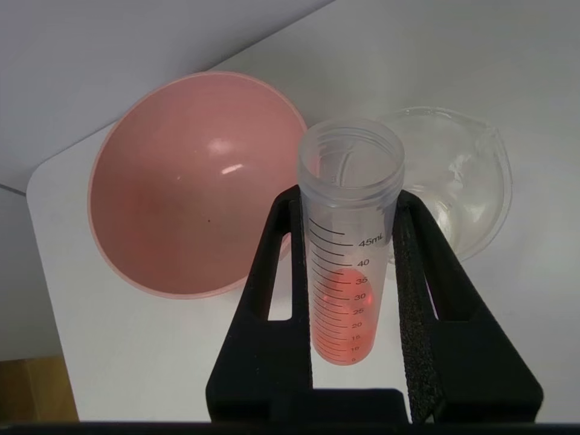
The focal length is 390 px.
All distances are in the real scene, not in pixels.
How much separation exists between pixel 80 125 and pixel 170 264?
175mm

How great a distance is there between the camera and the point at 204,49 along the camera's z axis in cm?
34.2

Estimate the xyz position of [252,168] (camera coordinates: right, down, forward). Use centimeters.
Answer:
(-3.0, -3.9, 31.5)

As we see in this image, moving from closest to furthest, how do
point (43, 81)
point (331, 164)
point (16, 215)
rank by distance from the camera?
point (331, 164), point (43, 81), point (16, 215)

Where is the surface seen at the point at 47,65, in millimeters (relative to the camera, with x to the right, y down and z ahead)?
(-177, -111, 293)

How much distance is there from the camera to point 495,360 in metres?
0.067

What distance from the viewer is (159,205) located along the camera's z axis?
0.992 ft

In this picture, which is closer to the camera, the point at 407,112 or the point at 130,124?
the point at 130,124

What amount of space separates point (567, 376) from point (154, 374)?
28.9cm

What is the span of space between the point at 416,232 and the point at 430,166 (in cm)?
20.4

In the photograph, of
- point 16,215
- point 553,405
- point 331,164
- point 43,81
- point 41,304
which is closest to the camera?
point 331,164

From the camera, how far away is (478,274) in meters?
0.265

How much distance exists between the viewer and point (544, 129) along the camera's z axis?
0.277m

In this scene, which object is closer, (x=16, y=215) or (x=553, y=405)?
(x=553, y=405)

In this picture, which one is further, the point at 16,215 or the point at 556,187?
the point at 16,215

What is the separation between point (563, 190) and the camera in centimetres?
26.4

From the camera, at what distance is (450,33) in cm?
31.4

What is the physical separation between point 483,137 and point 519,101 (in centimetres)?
4.0

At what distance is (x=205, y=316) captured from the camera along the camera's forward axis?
0.307 meters

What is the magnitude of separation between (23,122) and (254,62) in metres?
0.197

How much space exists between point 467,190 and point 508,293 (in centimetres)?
7.8

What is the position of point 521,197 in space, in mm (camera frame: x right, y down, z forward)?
(167, -14, 270)

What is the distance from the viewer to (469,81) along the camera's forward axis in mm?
300
